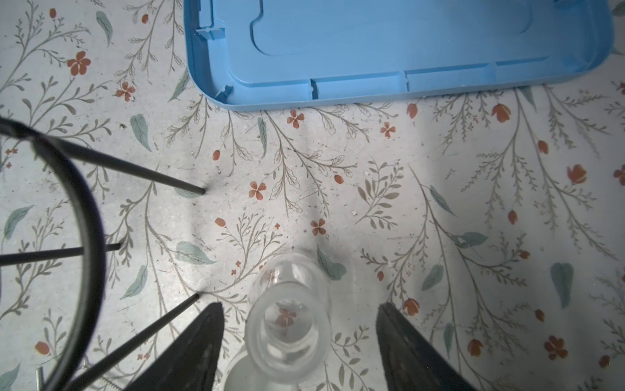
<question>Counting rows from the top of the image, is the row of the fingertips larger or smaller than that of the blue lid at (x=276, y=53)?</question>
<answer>larger</answer>
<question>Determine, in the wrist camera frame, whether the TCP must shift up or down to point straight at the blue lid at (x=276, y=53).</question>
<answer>up</answer>
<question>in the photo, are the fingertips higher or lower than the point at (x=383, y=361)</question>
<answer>higher</answer>
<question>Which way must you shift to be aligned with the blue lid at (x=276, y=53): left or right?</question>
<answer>left</answer>
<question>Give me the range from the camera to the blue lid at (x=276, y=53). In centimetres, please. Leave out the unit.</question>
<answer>17.9</answer>
